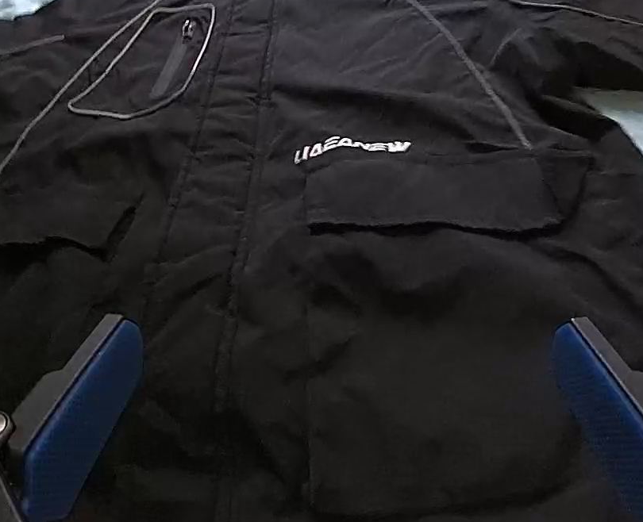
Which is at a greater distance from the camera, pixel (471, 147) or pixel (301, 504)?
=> pixel (471, 147)
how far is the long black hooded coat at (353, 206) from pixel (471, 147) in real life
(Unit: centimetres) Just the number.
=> 9.1
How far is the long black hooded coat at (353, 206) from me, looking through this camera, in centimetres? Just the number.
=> 26.0
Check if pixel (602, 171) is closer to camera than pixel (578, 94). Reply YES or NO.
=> YES
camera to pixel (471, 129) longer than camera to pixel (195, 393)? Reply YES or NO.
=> YES
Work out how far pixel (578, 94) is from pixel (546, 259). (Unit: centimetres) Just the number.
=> 15.8
